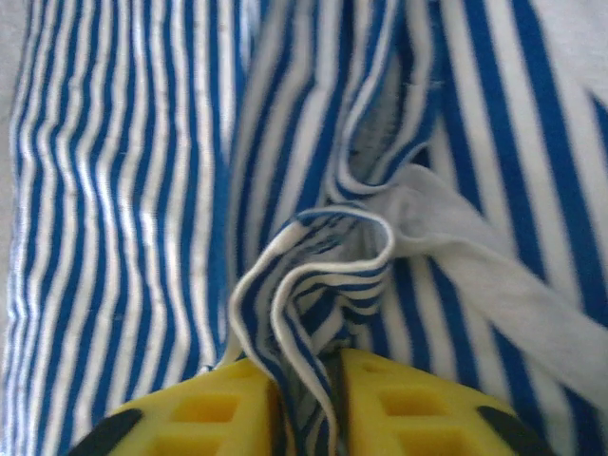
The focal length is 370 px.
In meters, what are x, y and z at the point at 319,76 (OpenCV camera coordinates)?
(0.004, -0.039, 0.095)

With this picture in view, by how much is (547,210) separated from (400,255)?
33 millimetres

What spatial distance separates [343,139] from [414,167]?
1.9 centimetres

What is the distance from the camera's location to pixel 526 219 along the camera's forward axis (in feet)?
0.27

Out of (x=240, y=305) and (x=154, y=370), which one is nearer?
(x=240, y=305)

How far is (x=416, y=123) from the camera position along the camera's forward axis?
9.2 centimetres

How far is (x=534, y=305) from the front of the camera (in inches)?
3.12

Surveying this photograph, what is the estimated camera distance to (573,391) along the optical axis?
75 mm

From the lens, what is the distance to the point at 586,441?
2.92 inches

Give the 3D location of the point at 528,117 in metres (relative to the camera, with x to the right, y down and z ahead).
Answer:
(0.051, -0.025, 0.083)

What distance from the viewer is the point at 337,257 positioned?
0.283 feet

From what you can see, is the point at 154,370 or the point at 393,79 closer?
the point at 393,79

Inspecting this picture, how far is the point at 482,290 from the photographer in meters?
0.08

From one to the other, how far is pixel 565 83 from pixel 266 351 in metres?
0.09

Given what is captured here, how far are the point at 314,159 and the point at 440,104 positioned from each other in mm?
35

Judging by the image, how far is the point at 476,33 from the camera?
89 mm
